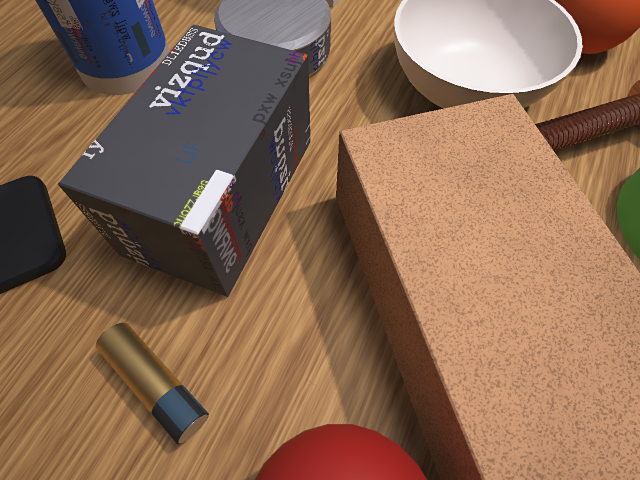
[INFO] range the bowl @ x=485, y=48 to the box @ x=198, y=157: 252 mm.
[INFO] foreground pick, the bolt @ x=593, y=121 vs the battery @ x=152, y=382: The battery.
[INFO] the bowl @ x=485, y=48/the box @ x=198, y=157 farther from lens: The bowl.
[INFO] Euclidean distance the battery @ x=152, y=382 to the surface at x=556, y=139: 266 mm.
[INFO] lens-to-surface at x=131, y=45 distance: 297 mm.
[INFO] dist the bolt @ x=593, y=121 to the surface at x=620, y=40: 90 mm.
